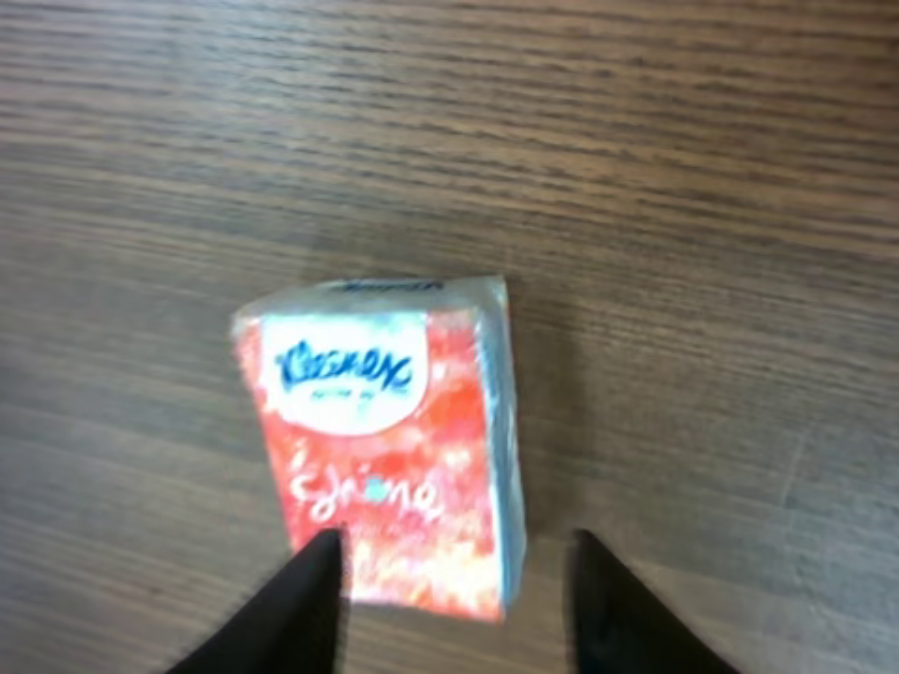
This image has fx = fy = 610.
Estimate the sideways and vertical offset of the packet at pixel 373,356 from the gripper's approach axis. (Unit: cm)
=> left 1.6 centimeters / up 2.0 centimeters
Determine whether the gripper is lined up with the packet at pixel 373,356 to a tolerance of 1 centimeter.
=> no
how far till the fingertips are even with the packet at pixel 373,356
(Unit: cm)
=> 3.0 centimeters
